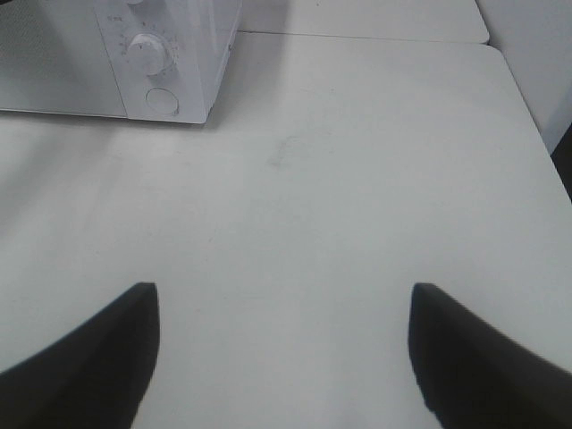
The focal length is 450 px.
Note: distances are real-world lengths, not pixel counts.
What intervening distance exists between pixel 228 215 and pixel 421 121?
0.275m

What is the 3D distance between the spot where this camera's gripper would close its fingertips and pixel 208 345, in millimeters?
265

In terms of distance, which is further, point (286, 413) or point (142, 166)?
point (142, 166)

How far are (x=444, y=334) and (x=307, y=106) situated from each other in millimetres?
499

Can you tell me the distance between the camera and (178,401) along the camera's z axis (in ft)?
1.095

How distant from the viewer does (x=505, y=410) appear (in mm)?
76

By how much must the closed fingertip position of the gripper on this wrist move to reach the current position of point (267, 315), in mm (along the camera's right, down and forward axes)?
(-16, 69, 260)

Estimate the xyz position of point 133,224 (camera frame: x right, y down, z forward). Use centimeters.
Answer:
(-15.0, 2.7, 44.3)

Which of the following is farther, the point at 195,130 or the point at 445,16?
the point at 445,16

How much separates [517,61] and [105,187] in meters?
0.556

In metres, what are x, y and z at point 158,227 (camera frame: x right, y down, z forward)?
(-0.125, 0.029, 0.441)

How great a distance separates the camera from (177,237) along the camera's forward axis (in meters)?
0.433

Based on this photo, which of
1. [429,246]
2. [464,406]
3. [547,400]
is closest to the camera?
[547,400]

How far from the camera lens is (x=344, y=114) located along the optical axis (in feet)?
1.860

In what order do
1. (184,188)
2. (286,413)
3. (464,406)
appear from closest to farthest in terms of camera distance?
(464,406)
(286,413)
(184,188)

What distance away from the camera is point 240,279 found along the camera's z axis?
0.403 meters

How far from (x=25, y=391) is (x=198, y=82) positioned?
444 millimetres

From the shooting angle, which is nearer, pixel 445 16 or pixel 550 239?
pixel 550 239

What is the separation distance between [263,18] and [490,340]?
0.716m

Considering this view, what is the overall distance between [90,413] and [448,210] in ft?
1.425

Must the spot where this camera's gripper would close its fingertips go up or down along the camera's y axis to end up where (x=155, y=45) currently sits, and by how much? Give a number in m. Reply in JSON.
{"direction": "up", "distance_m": 0.180}

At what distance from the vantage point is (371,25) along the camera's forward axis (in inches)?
28.23

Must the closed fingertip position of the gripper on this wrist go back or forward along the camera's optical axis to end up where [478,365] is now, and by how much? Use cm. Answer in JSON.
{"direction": "back", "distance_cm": 3.5}

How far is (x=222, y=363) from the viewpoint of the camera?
1.157ft

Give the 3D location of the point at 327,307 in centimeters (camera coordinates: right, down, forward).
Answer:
(3.6, 9.4, 38.5)

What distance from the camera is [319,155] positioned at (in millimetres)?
515

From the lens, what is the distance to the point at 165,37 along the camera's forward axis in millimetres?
442
